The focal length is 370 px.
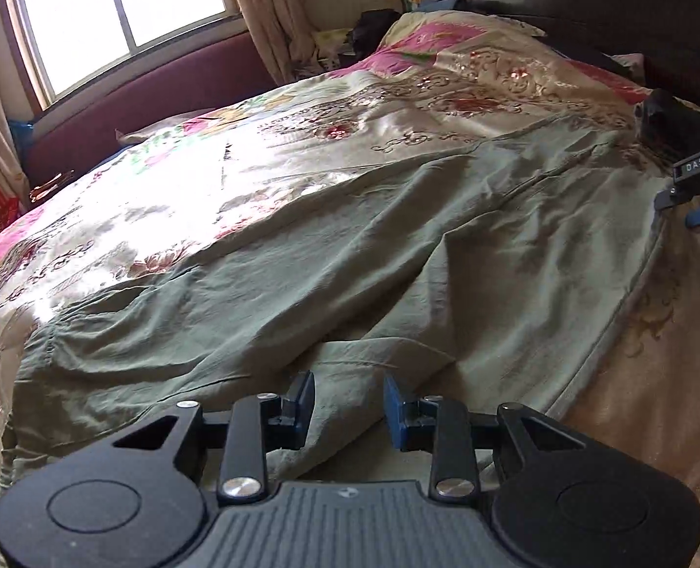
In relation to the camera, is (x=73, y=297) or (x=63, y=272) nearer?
(x=73, y=297)

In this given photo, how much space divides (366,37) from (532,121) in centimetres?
116.5

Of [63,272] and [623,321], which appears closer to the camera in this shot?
[623,321]

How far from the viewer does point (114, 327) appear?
0.286 m

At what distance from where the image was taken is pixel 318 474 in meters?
0.166

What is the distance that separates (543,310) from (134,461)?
24.6 centimetres

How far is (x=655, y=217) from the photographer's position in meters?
0.264

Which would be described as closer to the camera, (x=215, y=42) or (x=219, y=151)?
(x=219, y=151)

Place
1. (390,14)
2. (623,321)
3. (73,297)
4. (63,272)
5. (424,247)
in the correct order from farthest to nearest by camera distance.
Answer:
(390,14) > (63,272) > (73,297) > (424,247) > (623,321)

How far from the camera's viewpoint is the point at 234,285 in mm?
317

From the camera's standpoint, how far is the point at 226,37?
173.6 centimetres

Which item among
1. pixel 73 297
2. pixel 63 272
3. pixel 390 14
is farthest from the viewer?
pixel 390 14

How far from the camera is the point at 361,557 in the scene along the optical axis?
0.141 feet

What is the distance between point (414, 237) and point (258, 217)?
0.193m

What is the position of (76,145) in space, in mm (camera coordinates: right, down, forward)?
(-1610, -838, 1593)

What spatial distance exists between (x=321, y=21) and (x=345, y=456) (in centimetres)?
235.9

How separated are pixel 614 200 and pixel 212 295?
0.409 meters

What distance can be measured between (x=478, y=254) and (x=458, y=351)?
0.314ft

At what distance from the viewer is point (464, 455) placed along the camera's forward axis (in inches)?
2.76

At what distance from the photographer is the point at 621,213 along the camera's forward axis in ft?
0.926

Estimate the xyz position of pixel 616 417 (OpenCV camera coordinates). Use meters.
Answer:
(0.152, 0.074, 0.156)

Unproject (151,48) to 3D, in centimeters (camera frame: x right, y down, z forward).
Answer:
(-118.8, -143.7, 162.0)

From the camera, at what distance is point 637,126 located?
388 millimetres
